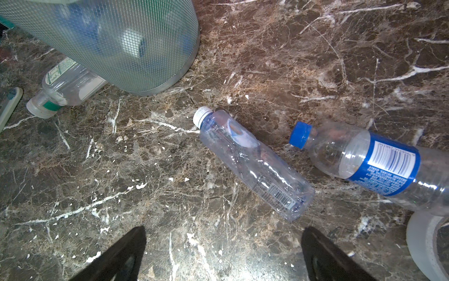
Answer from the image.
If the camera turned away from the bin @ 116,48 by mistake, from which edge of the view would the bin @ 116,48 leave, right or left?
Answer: Left
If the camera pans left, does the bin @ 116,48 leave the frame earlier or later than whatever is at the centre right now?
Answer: Later
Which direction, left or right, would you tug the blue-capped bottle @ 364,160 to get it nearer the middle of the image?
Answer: Left
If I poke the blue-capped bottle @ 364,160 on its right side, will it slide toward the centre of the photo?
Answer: Yes
